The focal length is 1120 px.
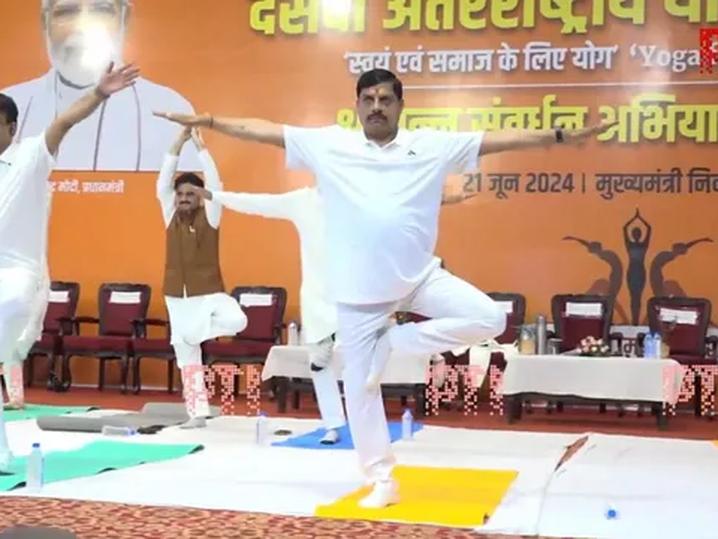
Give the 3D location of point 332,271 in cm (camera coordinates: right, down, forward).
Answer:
(-11, 1, 466)

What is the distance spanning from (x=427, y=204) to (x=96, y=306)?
747cm

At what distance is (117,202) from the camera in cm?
1138

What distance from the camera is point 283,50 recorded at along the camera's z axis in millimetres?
11015

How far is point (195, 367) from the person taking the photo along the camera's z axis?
25.2 ft

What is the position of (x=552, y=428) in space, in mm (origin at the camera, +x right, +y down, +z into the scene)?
(1464, 1204, 8464)

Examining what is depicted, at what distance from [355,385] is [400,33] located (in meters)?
6.82

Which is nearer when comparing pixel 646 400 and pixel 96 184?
pixel 646 400

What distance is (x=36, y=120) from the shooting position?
1146 cm

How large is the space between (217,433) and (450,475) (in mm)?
2277

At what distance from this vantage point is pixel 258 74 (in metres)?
11.1

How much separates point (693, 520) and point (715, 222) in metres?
6.17

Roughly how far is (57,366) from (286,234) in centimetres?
272

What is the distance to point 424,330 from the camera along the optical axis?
4.52 meters

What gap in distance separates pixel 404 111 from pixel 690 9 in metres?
2.76

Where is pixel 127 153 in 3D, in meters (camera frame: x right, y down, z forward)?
(-2.35, -1.18, 11.31)

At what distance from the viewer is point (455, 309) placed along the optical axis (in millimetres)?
4485

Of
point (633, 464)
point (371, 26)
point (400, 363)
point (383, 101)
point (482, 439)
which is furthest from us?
point (371, 26)

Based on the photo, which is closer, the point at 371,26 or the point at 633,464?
the point at 633,464

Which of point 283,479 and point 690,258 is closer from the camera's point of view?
point 283,479

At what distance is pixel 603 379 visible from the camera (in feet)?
28.3

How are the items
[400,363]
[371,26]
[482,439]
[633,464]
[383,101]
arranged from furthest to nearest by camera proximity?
[371,26], [400,363], [482,439], [633,464], [383,101]

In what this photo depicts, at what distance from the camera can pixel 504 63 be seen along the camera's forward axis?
415 inches
